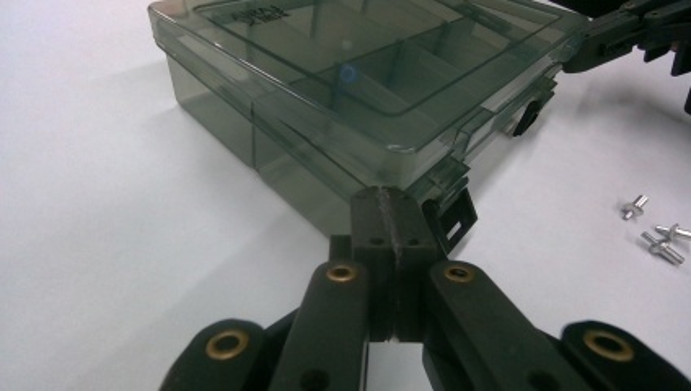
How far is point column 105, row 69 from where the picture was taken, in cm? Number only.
18.5
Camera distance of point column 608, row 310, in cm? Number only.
14.8
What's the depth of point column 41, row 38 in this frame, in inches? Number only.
7.5
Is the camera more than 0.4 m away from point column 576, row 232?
no
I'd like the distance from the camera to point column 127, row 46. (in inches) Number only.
7.9
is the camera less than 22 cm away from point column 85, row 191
yes
